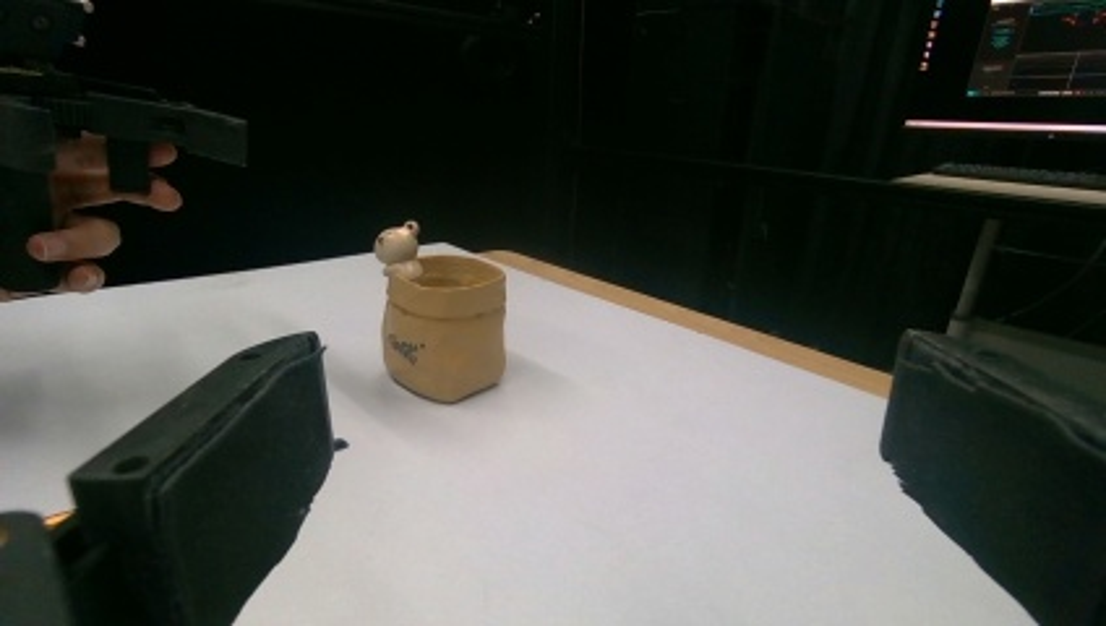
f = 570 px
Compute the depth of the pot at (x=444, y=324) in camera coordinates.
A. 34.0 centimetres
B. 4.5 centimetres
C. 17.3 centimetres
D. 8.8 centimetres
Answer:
A.
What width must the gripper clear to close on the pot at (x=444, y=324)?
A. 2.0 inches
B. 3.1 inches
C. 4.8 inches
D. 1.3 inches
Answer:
B.
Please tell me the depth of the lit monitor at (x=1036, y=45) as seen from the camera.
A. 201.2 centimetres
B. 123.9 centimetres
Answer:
B.
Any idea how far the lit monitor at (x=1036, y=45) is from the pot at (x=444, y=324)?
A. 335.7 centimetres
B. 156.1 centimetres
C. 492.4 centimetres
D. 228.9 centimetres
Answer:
B.
